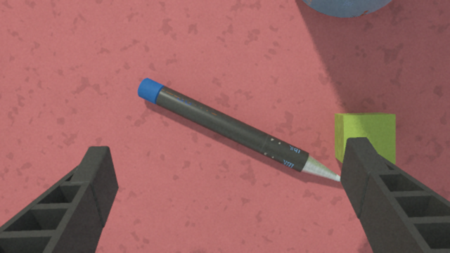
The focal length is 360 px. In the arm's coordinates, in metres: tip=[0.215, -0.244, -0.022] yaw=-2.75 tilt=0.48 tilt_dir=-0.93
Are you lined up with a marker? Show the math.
Marker: at (233, 128)
Where the gripper would land: (240, 144)
Error right in the image ≈ -0.003 m
Error up in the image ≈ 0.008 m
Image right, in the arm's axes = (cos(yaw), sin(yaw)) = (cos(-2.75), sin(-2.75)) = (-0.924, -0.382)
Image up, in the arm's axes = (-sin(yaw), cos(yaw)) = (0.382, -0.924)
Move = error right × image right + error up × image up = -0.003 × (-0.924, -0.382) + 0.008 × (0.382, -0.924) = (0.006, -0.006) m
Goal = tip + move = (0.215, -0.244) + (0.006, -0.006) = (0.221, -0.250) m
Distance to move = √(0.006² + (-0.006)²) = 0.008 m
Lined up (within 0.02 m)? 0.008 < 0.02, so yes
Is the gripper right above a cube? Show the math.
Cube: at (368, 128)
Where the gripper would land: (240, 144)
Error right in the image ≈ 0.062 m
Error up in the image ≈ 0.008 m
Image right, in the arm's axes = (cos(yaw), sin(yaw)) = (cos(-2.75), sin(-2.75)) = (-0.924, -0.382)
Image up, in the arm's axes = (-sin(yaw), cos(yaw)) = (0.382, -0.924)
Move = error right × image right + error up × image up = 0.062 × (-0.924, -0.382) + 0.008 × (0.382, -0.924) = (-0.054, -0.031) m
Goal = tip + move = (0.215, -0.244) + (-0.054, -0.031) = (0.161, -0.275) m
Distance to move = √((-0.054)² + (-0.031)²) = 0.062 m
Lined up (within 0.02 m)? 0.062 ≥ 0.02, so no
